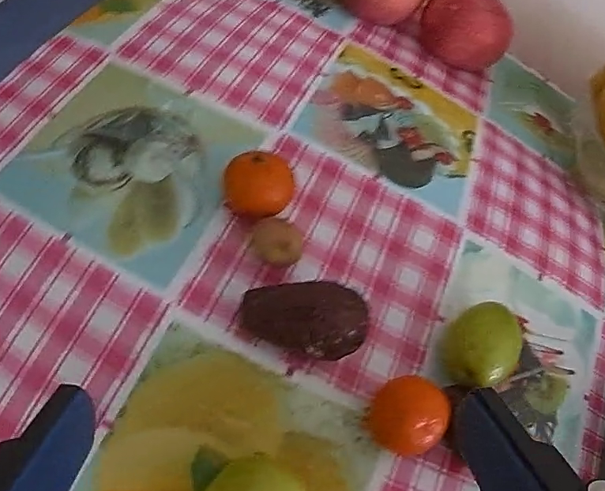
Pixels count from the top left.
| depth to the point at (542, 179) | 33.8 centimeters |
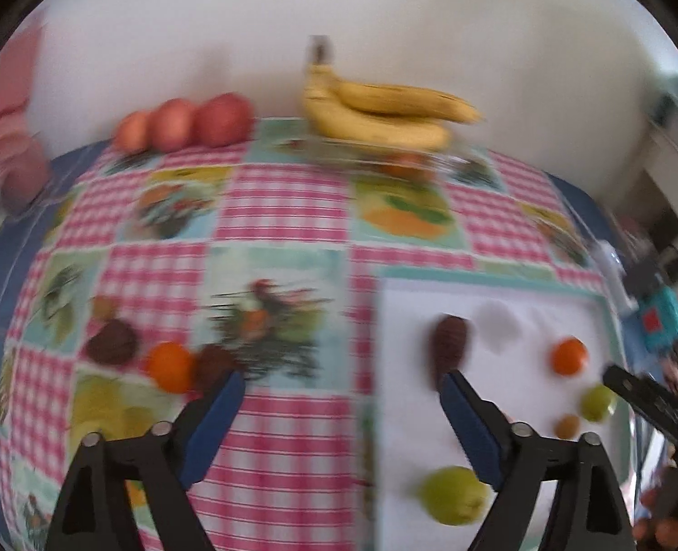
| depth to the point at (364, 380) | 18.6 centimeters |
